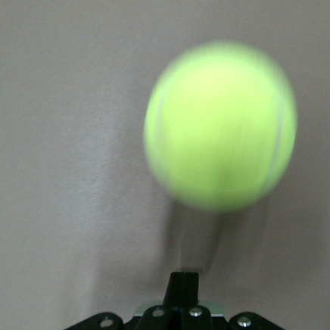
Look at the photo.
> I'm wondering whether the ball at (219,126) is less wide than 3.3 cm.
no
